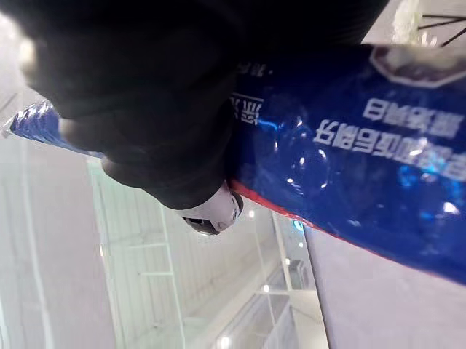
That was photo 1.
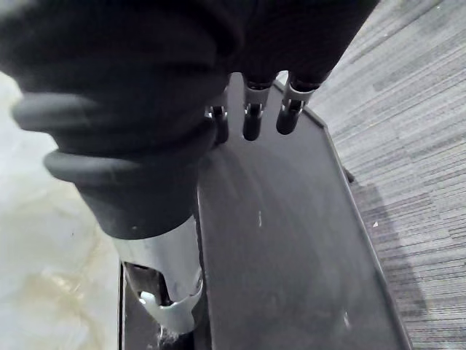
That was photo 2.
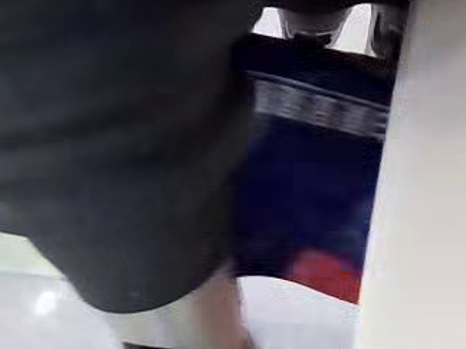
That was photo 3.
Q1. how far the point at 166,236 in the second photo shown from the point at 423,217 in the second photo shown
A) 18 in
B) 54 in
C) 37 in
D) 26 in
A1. D)

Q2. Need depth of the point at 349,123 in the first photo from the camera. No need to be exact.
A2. 2 in.

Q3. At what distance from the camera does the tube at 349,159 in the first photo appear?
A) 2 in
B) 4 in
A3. A)

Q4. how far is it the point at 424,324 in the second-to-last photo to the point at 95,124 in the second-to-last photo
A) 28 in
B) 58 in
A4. A)

